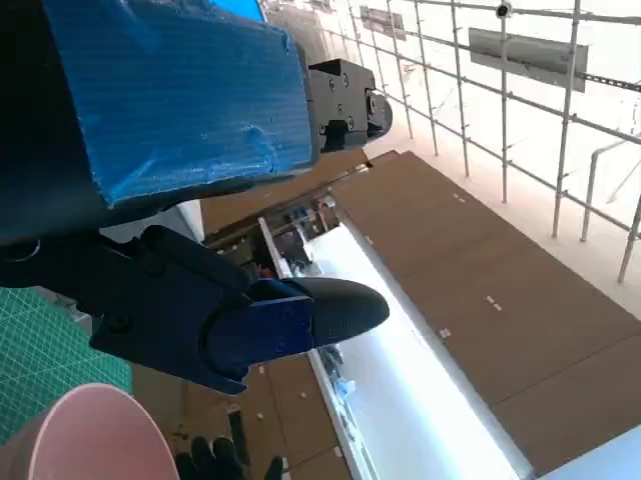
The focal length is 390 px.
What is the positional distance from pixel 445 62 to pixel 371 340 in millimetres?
2521

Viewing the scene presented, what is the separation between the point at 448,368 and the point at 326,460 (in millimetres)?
779

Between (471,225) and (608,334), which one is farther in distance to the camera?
(471,225)

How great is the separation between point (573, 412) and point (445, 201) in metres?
1.613

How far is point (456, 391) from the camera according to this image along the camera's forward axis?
209.4 centimetres

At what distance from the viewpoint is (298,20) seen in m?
4.271

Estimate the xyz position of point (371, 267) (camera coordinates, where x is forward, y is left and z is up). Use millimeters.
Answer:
(2942, -388, -187)

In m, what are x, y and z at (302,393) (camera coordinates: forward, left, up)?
(2.145, 0.089, -0.828)

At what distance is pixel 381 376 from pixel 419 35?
2.969 meters

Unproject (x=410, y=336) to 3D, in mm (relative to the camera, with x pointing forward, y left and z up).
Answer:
(2496, -578, -599)

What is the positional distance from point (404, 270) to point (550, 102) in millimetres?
1501

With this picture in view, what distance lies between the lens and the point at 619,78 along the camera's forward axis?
6.968 feet

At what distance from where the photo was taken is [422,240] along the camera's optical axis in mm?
2667

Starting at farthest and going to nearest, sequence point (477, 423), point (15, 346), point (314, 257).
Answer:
point (314, 257) > point (477, 423) > point (15, 346)

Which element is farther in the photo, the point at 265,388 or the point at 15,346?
the point at 265,388

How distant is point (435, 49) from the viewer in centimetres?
350.5

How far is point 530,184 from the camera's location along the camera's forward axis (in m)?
3.069

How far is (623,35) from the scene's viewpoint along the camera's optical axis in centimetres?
202.0

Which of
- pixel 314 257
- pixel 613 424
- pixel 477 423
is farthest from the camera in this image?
pixel 314 257

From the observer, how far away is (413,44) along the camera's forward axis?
376.8cm

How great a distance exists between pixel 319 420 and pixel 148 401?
0.905 meters

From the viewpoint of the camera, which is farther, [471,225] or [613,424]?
[471,225]

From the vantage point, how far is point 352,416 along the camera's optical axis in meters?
2.228
